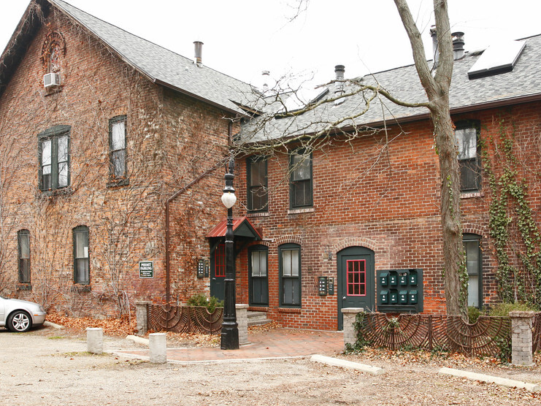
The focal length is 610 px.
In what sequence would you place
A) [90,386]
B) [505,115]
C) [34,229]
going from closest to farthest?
[90,386]
[505,115]
[34,229]

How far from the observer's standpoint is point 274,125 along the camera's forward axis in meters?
17.9

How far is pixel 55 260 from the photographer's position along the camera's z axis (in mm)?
18363

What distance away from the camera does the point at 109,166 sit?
17.2 m

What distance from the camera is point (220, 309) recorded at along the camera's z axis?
14.0 m

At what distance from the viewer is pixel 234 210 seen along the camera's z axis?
1817 cm

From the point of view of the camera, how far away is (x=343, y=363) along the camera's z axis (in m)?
10.3

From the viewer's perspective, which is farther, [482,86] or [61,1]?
[61,1]

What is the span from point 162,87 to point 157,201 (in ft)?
9.85

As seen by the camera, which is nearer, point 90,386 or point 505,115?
point 90,386

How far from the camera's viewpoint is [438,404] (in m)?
7.44

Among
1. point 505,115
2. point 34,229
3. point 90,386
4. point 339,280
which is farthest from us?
point 34,229

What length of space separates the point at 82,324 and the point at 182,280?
10.0 ft

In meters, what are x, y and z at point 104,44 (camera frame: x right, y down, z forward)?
(-4.64, -4.44, 17.02)

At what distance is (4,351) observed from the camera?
1214 centimetres

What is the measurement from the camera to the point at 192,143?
1695 cm

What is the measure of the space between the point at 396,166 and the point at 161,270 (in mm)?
6508

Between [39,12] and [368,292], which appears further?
[39,12]

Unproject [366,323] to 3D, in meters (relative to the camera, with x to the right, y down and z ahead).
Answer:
(1.87, 2.33, 11.93)

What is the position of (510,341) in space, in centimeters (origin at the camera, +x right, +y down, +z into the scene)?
(410, 235, 1046)

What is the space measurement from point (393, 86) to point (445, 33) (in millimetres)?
5415

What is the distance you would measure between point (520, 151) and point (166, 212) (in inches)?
344

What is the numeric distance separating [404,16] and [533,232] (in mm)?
5333
